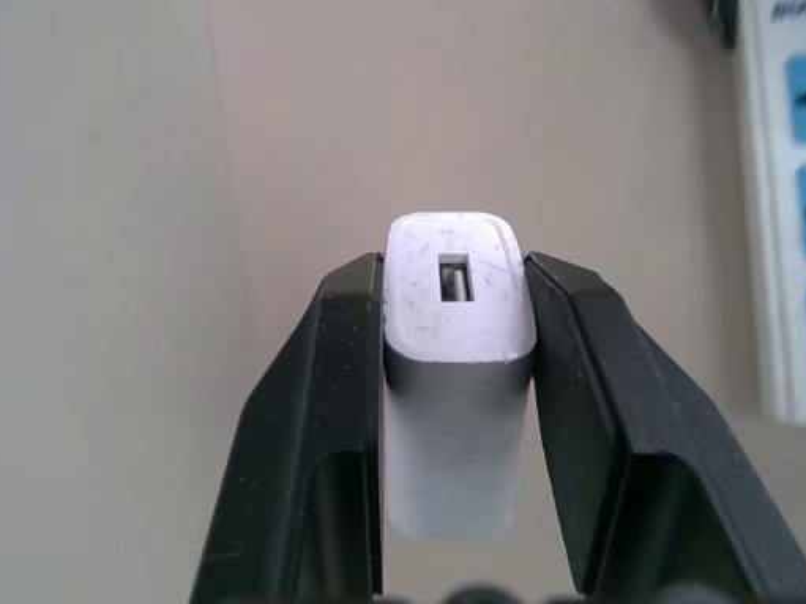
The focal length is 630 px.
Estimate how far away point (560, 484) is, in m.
0.077
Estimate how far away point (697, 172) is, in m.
0.257
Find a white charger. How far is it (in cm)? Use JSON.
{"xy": [459, 319], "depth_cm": 8.8}
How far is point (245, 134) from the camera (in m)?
0.337
